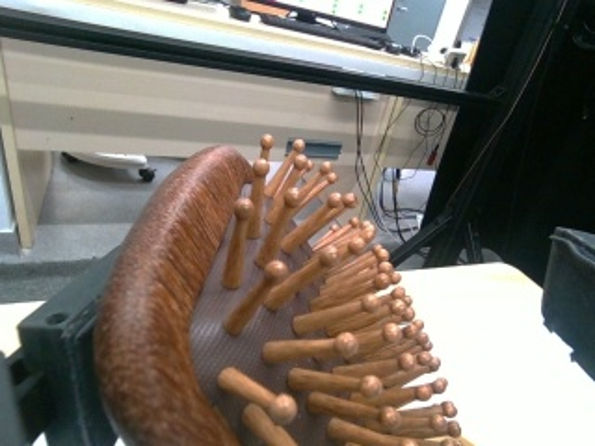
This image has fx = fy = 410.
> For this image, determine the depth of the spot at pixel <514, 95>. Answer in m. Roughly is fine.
approx. 1.15 m
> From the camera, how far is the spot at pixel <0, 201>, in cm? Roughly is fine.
approx. 117 cm
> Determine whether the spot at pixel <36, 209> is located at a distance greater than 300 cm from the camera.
no
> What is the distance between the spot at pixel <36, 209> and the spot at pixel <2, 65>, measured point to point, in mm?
approx. 516 mm
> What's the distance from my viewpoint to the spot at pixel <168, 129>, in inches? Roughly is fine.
approx. 49 in
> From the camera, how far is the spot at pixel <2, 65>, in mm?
approx. 1033 mm
